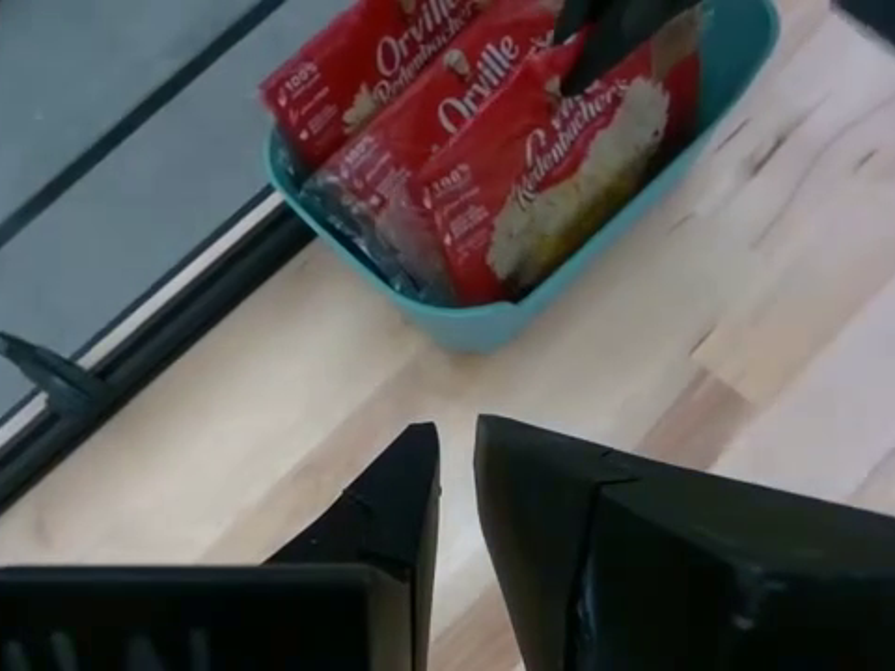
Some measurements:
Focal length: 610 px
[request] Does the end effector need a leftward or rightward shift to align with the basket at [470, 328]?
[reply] right
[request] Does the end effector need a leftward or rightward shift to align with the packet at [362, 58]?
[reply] left
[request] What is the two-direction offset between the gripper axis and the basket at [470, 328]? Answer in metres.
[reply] 0.021 to the right, 0.025 down
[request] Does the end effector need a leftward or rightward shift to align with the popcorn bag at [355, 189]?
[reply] left
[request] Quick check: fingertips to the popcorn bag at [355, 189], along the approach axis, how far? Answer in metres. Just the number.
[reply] 0.184
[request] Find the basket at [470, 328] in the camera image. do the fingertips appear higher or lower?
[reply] Lower.
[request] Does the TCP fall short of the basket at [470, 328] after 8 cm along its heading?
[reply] Yes.
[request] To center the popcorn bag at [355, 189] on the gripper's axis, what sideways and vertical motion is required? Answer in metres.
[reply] 0.029 to the left, 0.027 up
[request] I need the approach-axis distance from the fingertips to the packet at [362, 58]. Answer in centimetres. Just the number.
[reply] 19.9
